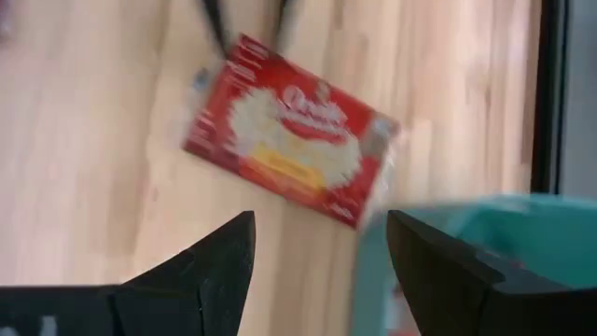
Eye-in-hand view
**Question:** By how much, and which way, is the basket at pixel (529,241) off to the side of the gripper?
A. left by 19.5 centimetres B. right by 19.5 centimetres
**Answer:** B. right by 19.5 centimetres

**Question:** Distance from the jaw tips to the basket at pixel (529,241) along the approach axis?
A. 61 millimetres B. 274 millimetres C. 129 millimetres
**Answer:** C. 129 millimetres

